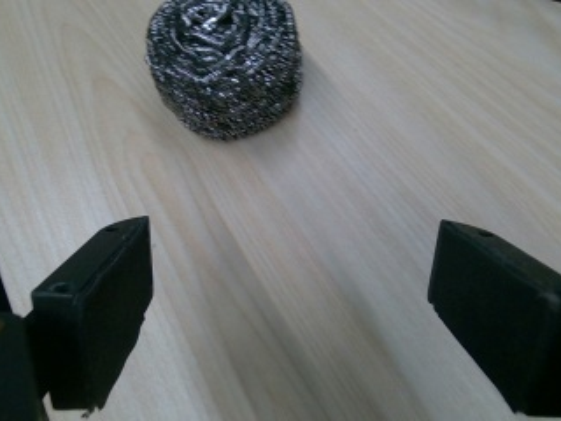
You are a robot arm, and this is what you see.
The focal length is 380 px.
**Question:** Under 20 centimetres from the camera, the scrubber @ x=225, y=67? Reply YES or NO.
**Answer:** YES

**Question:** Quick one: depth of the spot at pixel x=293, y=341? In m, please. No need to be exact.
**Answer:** About 0.13 metres

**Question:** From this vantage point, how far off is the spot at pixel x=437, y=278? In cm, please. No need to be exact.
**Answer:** About 10 centimetres

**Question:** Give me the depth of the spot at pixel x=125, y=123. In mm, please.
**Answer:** About 163 millimetres

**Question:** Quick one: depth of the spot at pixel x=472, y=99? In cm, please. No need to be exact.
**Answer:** About 16 centimetres

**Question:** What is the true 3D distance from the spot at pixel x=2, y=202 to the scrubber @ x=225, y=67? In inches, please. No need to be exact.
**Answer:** About 4 inches

